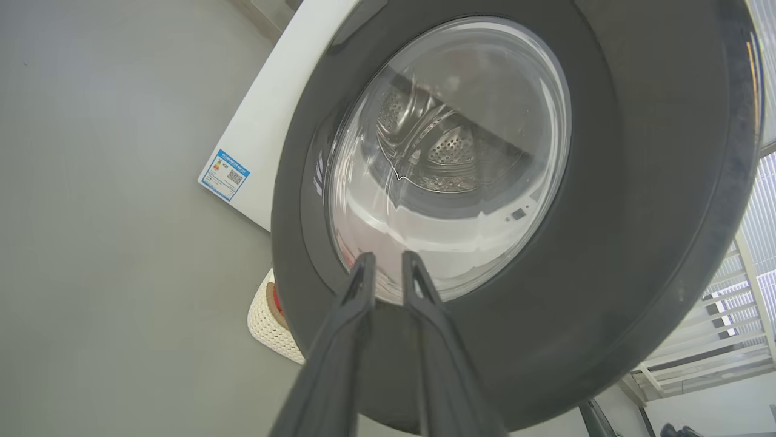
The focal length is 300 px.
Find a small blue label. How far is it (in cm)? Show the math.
Position in the image: (225, 176)
Edges: (210, 165), (239, 186)
Size in the image = √((239 − 210)² + (186 − 165)²) = 36 px
Physical size ≈ 7.1 cm
Distance from the camera = focal length × physical size ÷ size in the image = 300 × 7.1 ÷ 36 = 59.2 cm
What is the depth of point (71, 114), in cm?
57.0
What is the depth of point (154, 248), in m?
0.545
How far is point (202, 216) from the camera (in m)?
0.652
